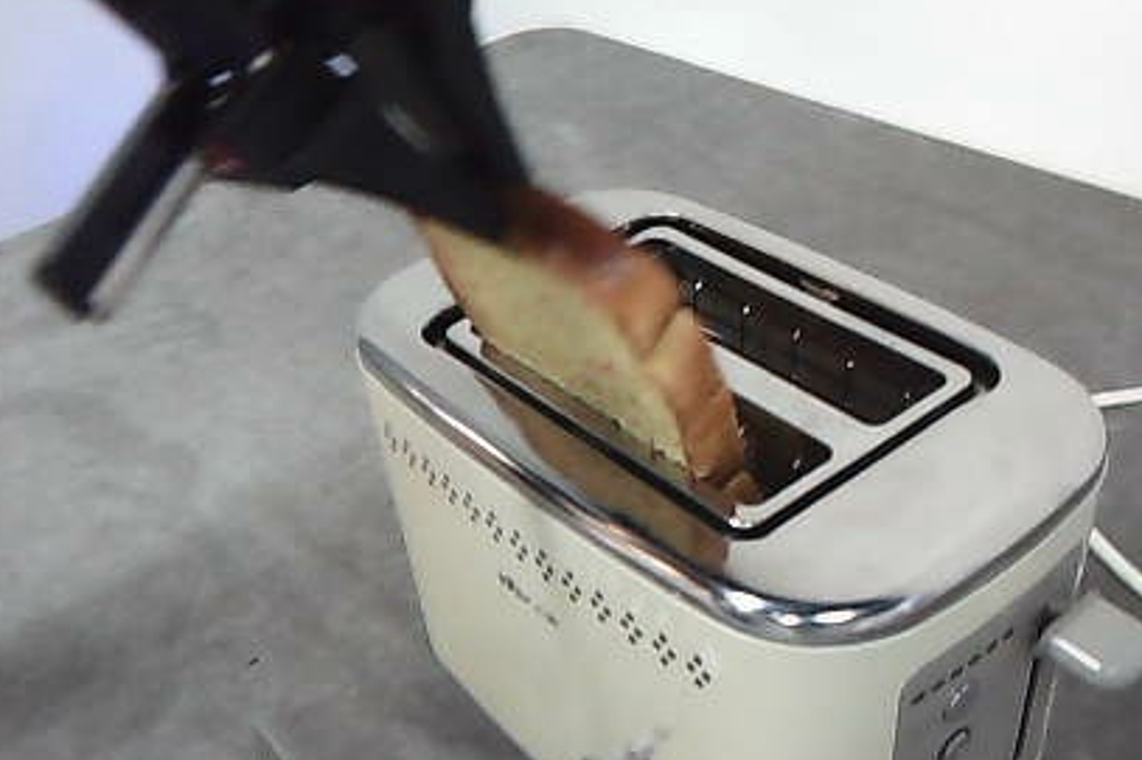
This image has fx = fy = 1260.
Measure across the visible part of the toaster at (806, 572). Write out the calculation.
Actual span: about 26.9 cm
Opposite edges: (364, 312), (1048, 715)
Apparent span = sqrt((1048 - 364)^2 + (715 - 312)^2) = 794 px
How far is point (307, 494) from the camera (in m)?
0.653
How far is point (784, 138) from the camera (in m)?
0.921
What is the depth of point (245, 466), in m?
0.673
